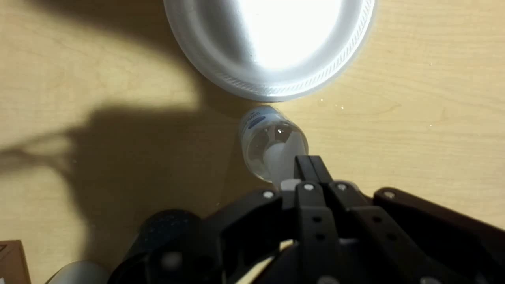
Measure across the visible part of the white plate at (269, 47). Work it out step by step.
True size ≈ 18.9 cm
Opposite edges: (183, 50), (356, 50)
Size in the image = 356 - 183 = 173 px
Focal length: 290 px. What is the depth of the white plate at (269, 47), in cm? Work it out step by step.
Depth = focal length × true size / size in the image = 290 × 18.9 / 173 = 31.7 cm
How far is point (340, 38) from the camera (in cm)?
32.2
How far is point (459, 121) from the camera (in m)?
0.378
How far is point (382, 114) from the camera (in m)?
0.363
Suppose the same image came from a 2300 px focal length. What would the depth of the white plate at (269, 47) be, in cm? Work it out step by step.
Depth = focal length × true size / size in the image = 2300 × 18.9 / 173 = 251.3 cm
